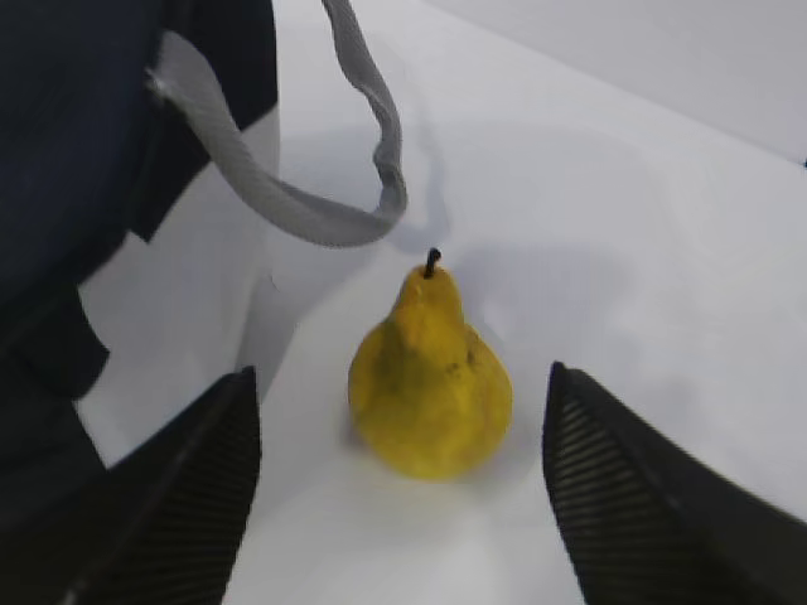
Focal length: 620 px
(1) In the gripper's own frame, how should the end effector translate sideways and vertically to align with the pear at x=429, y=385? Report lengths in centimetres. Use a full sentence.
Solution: To line the gripper up with the pear at x=429, y=385 in its own frame, it should move 1.3 centimetres right and 6.3 centimetres down.
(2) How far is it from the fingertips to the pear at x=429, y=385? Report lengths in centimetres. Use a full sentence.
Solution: The separation between the fingertips and the pear at x=429, y=385 measures 12.0 centimetres.
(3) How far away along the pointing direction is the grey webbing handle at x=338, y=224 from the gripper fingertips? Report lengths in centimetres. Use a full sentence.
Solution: Along the tool axis, the grey webbing handle at x=338, y=224 sits beyond the tool tip by 9.3 centimetres.
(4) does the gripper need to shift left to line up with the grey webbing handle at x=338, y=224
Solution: yes
